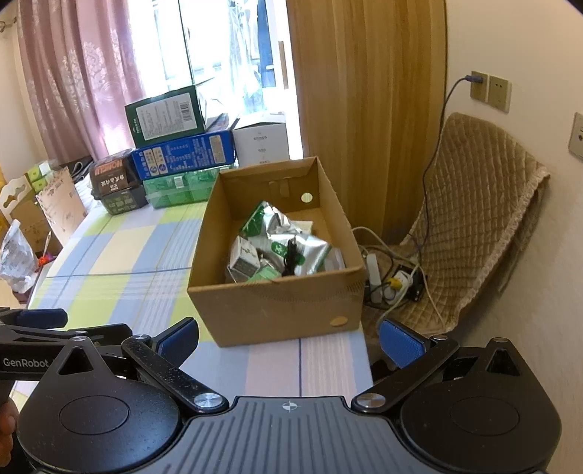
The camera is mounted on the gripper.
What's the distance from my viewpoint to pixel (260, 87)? 1928 millimetres, roughly.
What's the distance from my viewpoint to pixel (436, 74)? 698 millimetres, roughly.
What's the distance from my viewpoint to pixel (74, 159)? 1550 millimetres, roughly.
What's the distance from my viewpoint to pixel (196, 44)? 1556 millimetres, roughly.
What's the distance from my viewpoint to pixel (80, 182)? 1342 millimetres, roughly.
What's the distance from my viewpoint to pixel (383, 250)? 919 millimetres, roughly.
